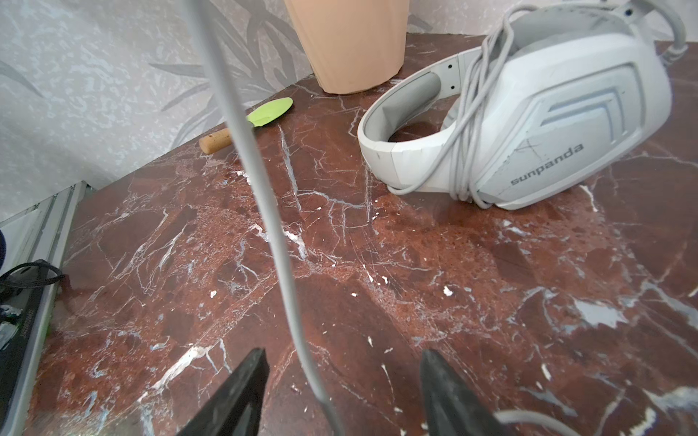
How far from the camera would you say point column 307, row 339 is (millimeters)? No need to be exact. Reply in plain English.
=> Relative to the camera, point column 307, row 339 sits at a depth of 169 mm.
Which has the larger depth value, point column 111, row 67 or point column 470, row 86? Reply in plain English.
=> Looking at point column 111, row 67 and point column 470, row 86, the one further back is point column 111, row 67.
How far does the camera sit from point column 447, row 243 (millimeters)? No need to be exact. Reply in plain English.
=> From where the picture was taken, point column 447, row 243 is about 190 mm away.
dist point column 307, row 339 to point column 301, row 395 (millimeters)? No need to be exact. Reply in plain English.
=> Straight-line distance, point column 307, row 339 to point column 301, row 395: 31 mm.
